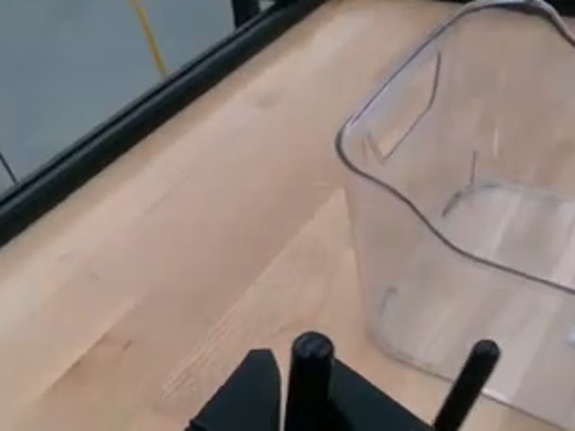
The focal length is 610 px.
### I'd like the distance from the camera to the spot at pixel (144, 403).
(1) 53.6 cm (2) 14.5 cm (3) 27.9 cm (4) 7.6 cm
(3)

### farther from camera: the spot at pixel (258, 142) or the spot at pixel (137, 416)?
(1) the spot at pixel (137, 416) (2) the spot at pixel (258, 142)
(2)

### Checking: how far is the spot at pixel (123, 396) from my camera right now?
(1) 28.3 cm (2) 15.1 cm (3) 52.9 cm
(1)

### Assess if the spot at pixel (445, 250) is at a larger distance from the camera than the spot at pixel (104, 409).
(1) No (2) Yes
(2)

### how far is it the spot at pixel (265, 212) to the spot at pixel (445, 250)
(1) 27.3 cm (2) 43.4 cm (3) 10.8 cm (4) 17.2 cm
(3)

